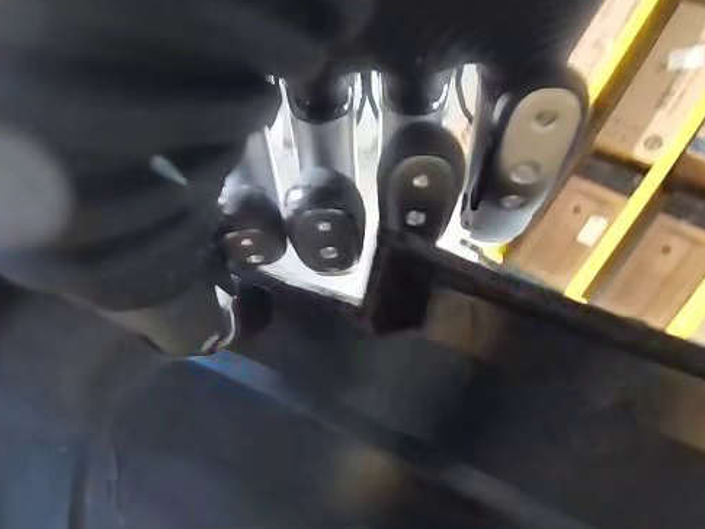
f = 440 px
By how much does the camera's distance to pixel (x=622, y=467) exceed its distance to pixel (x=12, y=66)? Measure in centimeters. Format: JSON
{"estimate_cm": 8.1}

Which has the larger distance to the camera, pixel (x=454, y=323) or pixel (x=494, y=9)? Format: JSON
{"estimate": "pixel (x=454, y=323)"}

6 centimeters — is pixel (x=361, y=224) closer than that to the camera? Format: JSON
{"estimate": false}

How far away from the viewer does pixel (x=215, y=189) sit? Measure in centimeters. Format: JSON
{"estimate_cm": 8.5}

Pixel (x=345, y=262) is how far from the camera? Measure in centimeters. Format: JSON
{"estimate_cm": 14.1}

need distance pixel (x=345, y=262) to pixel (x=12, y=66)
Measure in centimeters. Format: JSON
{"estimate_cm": 10.0}

